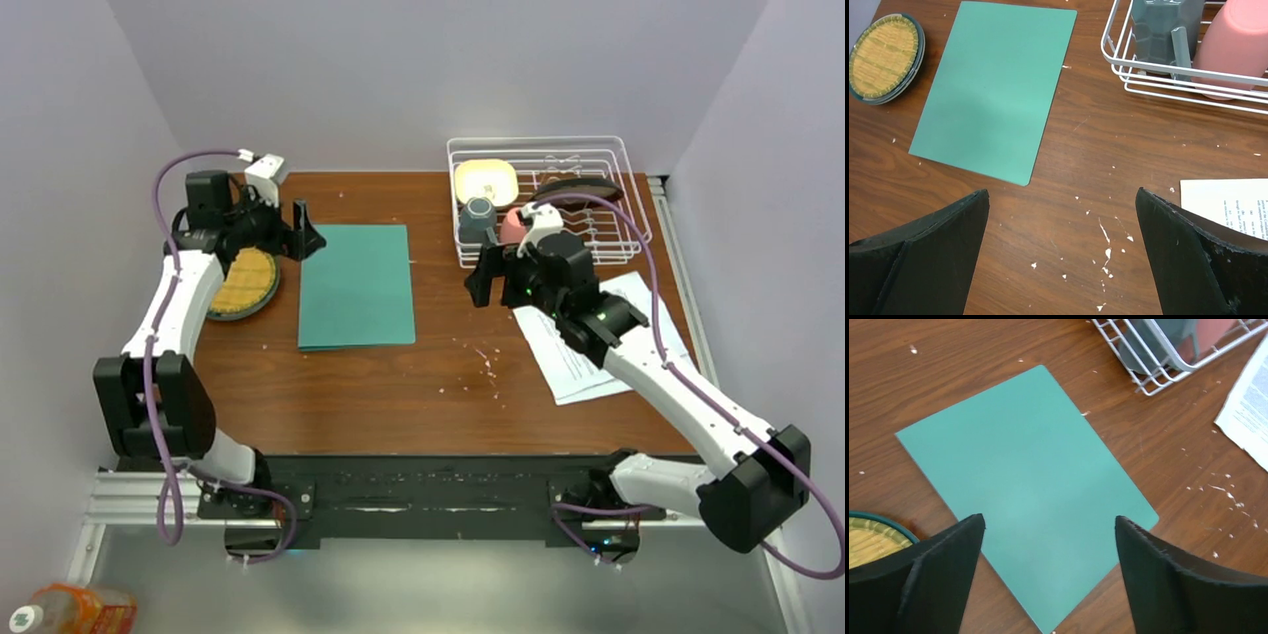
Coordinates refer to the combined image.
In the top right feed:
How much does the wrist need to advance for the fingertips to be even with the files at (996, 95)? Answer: About 29cm.
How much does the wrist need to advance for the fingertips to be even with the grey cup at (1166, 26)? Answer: About 20cm.
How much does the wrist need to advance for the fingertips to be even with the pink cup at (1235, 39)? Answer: About 16cm.
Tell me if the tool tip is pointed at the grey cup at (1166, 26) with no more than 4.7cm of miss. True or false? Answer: False.
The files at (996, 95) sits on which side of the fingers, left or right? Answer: Left.
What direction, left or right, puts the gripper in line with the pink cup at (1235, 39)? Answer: Right.
